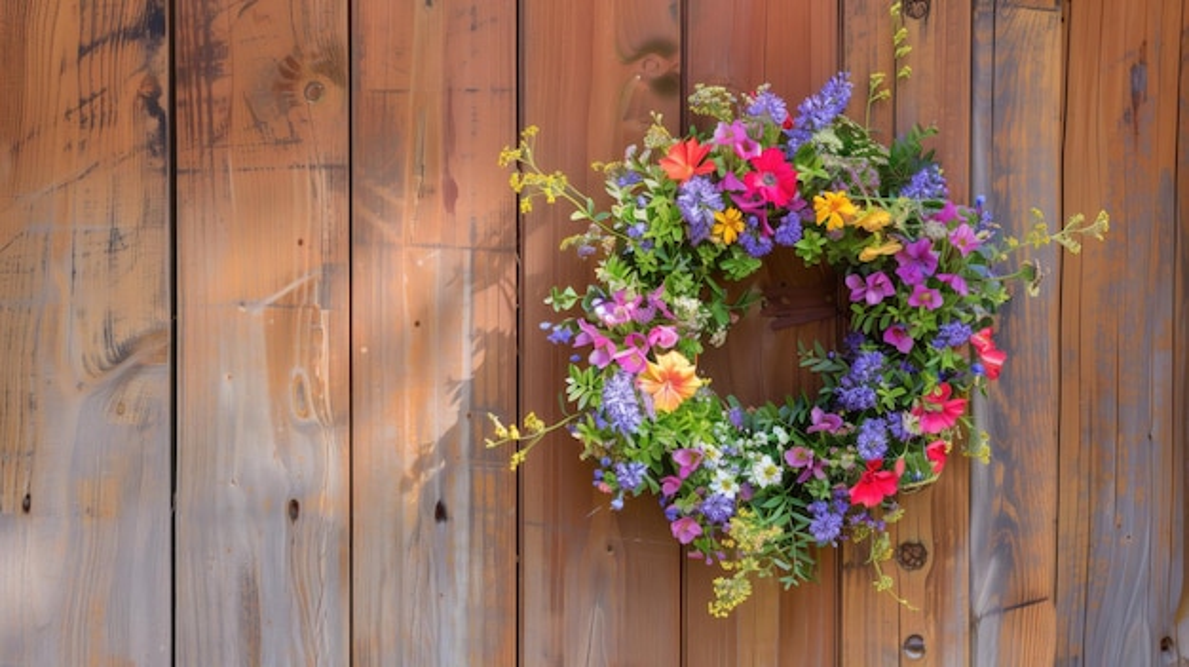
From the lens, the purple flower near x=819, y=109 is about 1045 mm away.
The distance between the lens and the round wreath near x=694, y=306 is 1041 mm.
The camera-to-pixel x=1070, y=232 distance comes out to 1133 mm.
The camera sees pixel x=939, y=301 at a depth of 1023 mm.
